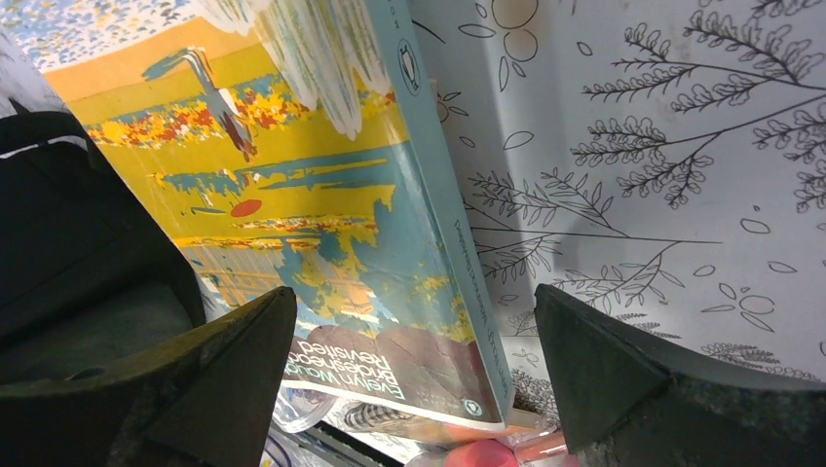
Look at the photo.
The depth at the strap at (x=26, y=128) is 32 centimetres.
The depth at the book at (x=250, y=102) is 11 centimetres.
In this image, the book at (x=250, y=102) sits on the gripper's left.
The arm's lateral step to align the jaws with the strap at (x=26, y=128) is 30 centimetres to the left.
